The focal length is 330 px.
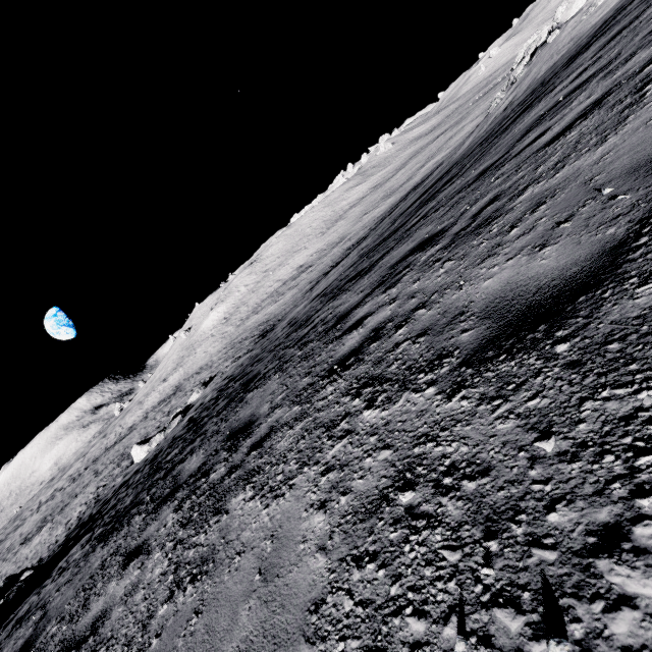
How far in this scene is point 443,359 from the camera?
2.13 m

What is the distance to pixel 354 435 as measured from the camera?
224cm

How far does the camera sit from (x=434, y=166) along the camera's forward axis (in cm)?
3662

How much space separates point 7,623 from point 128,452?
30.2 metres

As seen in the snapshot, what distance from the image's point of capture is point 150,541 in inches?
159

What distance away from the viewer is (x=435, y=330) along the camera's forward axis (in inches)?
100

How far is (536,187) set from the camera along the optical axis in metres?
3.34

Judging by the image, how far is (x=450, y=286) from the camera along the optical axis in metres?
3.01

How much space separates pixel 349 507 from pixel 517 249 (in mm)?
2253

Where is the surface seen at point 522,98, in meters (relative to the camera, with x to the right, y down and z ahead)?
(6.75, -7.84, 11.22)

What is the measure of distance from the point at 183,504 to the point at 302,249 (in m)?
62.8

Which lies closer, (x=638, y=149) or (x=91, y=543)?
(x=638, y=149)

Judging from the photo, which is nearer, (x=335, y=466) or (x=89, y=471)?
(x=335, y=466)

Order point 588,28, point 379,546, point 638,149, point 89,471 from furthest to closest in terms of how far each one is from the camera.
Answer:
1. point 89,471
2. point 588,28
3. point 638,149
4. point 379,546

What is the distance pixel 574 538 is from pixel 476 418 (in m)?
0.64

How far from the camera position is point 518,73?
48.6ft

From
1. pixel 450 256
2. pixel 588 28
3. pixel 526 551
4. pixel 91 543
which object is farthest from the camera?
pixel 588 28

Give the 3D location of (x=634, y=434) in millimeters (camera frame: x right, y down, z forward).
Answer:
(924, 325, 978)

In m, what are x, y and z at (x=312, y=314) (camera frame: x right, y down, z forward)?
(-0.43, -0.37, 10.28)

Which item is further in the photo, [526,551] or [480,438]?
[480,438]

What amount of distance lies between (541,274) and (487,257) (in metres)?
0.93

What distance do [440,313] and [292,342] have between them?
234 inches

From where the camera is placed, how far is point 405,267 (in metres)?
5.07
